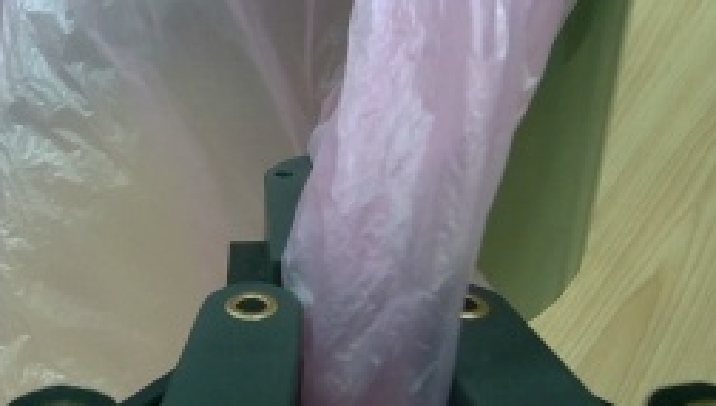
the spot at (623, 299) camera distance ... 28.9 centimeters
the spot at (436, 390) distance from viewpoint ... 7.2 centimeters
the spot at (669, 123) depth value ... 37.5 centimeters
